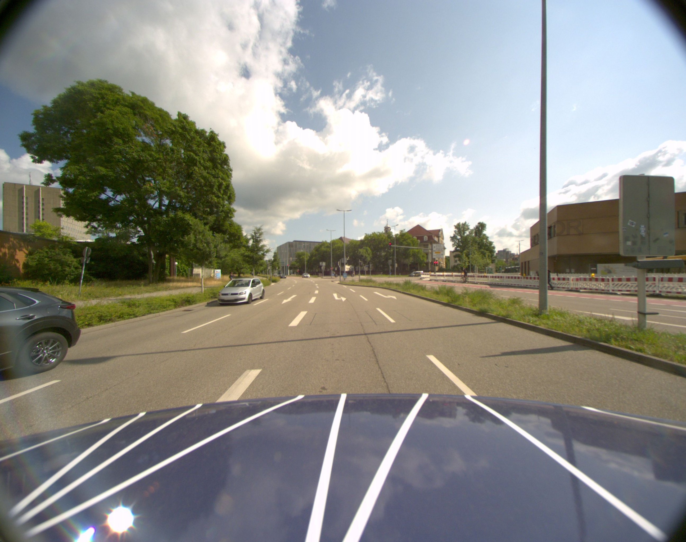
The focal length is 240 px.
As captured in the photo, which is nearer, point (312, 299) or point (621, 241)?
point (621, 241)

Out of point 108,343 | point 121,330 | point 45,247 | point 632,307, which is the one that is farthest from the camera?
point 45,247

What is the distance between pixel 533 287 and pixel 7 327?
29.0 metres

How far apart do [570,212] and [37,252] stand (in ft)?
163

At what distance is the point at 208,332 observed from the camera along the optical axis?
739cm

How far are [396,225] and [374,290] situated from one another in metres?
39.5

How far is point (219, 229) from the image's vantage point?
88.8 feet

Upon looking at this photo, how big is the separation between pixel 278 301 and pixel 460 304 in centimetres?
1038

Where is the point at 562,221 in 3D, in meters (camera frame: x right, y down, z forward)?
(20.52, -4.91, 22.67)

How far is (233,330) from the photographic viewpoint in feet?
24.8

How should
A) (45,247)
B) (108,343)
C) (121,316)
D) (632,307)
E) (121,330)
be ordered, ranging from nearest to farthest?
(108,343) < (121,330) < (121,316) < (632,307) < (45,247)

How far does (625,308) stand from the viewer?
33.4 feet

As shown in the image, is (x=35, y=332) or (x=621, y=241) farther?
(x=621, y=241)

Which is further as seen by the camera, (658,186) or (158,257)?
(158,257)

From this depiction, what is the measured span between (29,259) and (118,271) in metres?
7.80

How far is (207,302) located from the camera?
46.4 feet

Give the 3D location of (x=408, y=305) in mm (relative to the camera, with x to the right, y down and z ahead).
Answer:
(3115, 1540, 11716)

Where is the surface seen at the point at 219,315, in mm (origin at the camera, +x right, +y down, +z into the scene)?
(-5471, 1816, 10570)

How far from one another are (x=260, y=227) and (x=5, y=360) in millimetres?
24062

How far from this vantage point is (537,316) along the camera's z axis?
7135 millimetres

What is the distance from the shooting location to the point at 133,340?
21.8 ft

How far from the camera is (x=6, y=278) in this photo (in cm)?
1797

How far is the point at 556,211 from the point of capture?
23.2 m
